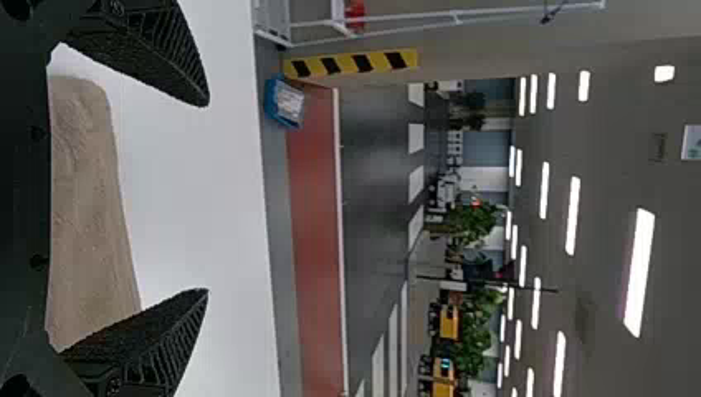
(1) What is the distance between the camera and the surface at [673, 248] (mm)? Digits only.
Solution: 2927
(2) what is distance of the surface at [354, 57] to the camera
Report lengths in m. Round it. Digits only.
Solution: 1.97
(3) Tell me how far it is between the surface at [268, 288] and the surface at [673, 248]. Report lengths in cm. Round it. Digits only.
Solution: 369
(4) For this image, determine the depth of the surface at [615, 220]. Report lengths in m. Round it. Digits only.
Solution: 4.09
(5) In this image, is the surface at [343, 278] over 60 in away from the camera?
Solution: Yep.
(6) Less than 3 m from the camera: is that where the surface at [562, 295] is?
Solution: Nope.
